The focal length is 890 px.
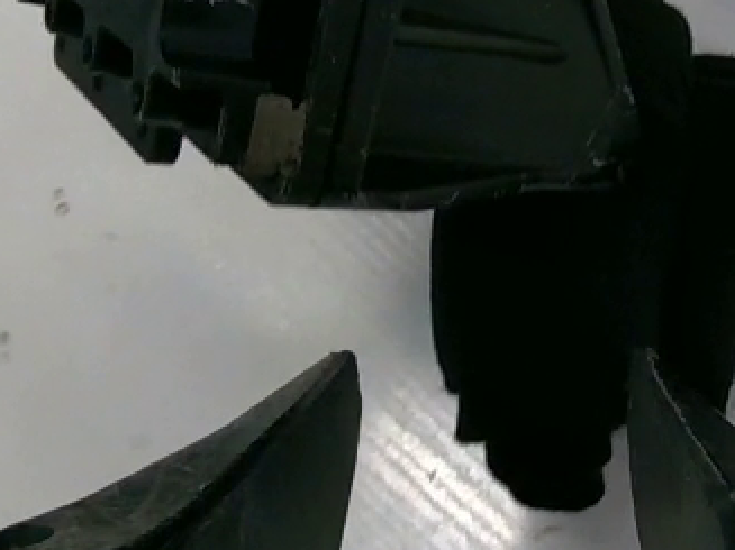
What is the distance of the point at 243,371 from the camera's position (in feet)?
0.74

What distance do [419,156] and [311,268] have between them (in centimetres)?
10.5

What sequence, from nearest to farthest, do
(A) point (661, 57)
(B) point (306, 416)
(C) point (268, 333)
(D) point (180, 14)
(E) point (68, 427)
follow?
(D) point (180, 14) → (B) point (306, 416) → (A) point (661, 57) → (C) point (268, 333) → (E) point (68, 427)

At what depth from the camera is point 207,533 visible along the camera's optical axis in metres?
0.09

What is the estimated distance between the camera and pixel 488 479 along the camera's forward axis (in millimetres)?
194

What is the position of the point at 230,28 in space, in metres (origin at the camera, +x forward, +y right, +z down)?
(0.096, -0.014, -0.026)

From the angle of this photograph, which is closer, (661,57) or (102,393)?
(661,57)

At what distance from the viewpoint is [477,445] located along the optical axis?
0.20 meters

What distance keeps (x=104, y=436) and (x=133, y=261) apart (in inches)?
1.82

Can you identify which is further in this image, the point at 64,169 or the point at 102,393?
the point at 64,169

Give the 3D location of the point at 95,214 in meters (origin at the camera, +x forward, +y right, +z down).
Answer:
(0.258, -0.073, -0.017)

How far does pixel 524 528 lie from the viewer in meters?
0.19

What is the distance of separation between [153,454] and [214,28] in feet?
0.52

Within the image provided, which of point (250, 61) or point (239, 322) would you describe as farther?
point (239, 322)

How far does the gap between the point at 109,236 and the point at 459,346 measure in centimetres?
12.1

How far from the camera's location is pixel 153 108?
100 millimetres

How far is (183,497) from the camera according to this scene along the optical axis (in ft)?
0.30

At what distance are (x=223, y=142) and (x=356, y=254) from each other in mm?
124

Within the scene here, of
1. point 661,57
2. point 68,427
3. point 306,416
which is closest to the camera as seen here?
point 306,416

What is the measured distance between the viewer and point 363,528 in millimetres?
204

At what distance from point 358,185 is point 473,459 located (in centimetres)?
10.7

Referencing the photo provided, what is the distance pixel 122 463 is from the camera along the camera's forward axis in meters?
0.24

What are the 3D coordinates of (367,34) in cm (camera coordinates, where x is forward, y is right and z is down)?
(10.0, 0.0, -2.7)
